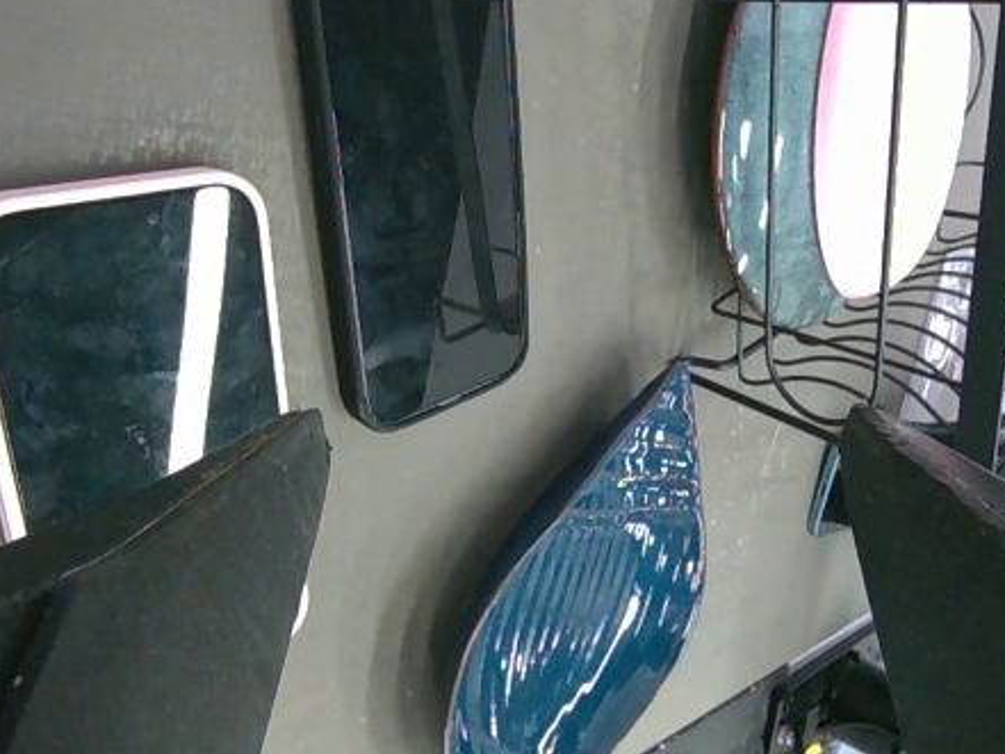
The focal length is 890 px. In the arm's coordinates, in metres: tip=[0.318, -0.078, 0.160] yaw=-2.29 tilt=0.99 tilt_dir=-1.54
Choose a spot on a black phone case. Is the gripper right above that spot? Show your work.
Black phone case: pixel (322, 135)
Going straight down, the gripper lands at: (211, 304)
Offset right in the picture ≈ 0.038 m
Offset up in the picture ≈ 0.042 m
Picture right, in the arm's axes = (cos(yaw), sin(yaw)) = (cos(-2.29), sin(-2.29)) = (-0.659, -0.752)
Picture up, in the arm's axes = (-sin(yaw), cos(yaw)) = (0.752, -0.659)
Move = offset right × picture right + offset up × picture up = 0.038 × (-0.659, -0.752) + 0.042 × (0.752, -0.659) = (0.007, -0.056) m
New position = tip + move = (0.318, -0.078) + (0.007, -0.056) = (0.325, -0.134) m
Length of the move = √(0.007² + (-0.056)²) = 0.056 m
Lined up (within 0.02 m)? 0.056 ≥ 0.02, so no
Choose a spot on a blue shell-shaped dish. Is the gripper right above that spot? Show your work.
Blue shell-shaped dish: pixel (586, 607)
Going straight down, the gripper lands at: (211, 304)
Offset right in the picture ≈ 0.147 m
Offset up in the picture ≈ -0.164 m
Picture right, in the arm's axes = (cos(yaw), sin(yaw)) = (cos(-2.29), sin(-2.29)) = (-0.659, -0.752)
Picture up, in the arm's axes = (-sin(yaw), cos(yaw)) = (0.752, -0.659)
Move = offset right × picture right + offset up × picture up = 0.147 × (-0.659, -0.752) + (-0.164) × (0.752, -0.659) = (-0.220, -0.002) m
New position = tip + move = (0.318, -0.078) + (-0.220, -0.002) = (0.098, -0.080) m
Length of the move = √((-0.220)² + (-0.002)²) = 0.220 m
Lined up (within 0.02 m)? 0.220 ≥ 0.02, so no
